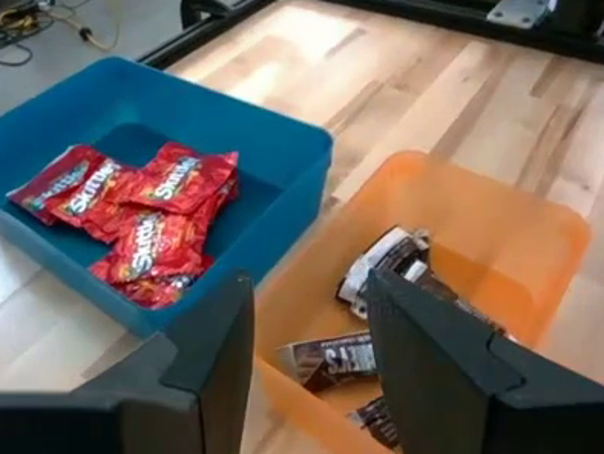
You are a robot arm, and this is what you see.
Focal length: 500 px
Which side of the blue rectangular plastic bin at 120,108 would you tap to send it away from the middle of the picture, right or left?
right
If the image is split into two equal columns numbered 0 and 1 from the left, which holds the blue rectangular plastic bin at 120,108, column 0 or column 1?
column 0
